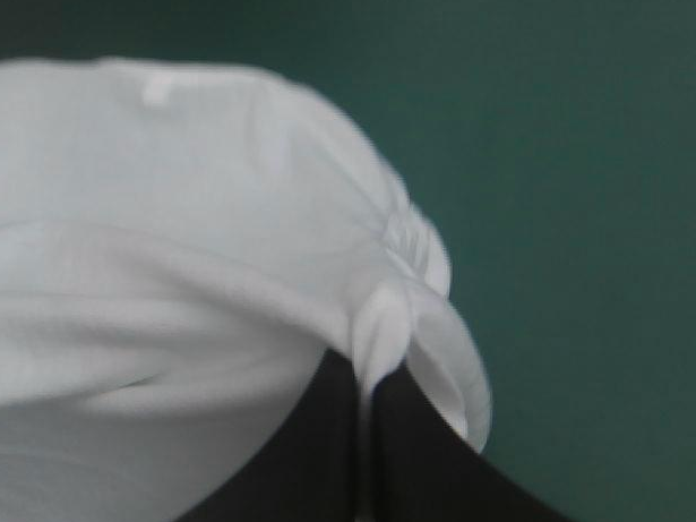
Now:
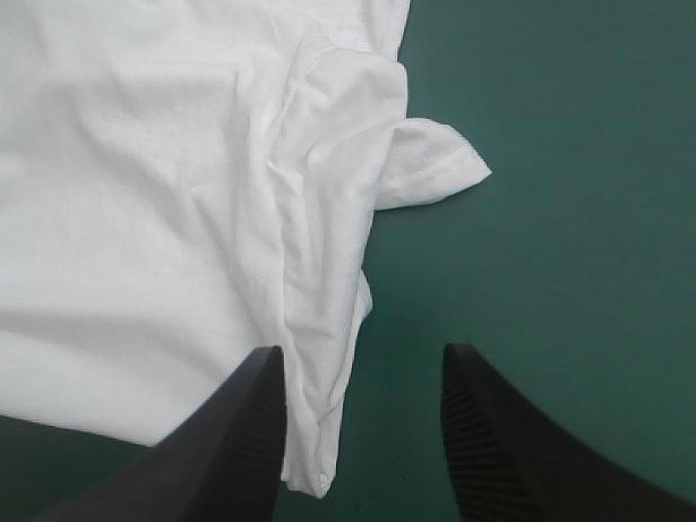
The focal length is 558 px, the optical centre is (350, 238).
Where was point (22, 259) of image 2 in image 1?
out of view
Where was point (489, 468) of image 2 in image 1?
on the gripper
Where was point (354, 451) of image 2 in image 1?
out of view
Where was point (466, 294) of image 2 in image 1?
out of view
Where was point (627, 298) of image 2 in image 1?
out of view
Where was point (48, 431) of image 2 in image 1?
out of view
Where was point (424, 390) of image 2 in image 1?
out of view
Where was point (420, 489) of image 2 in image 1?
out of view
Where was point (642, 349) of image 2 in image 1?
out of view
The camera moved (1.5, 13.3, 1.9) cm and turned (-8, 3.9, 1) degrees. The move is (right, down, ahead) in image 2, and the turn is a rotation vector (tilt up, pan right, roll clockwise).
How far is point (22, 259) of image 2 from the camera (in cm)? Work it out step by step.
In image 1: out of view, so can't triangulate
Depth ≈ 29.8 cm
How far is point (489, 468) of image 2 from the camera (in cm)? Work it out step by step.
In image 1: it moves with the camera, so can't triangulate
Depth ≈ 8.5 cm
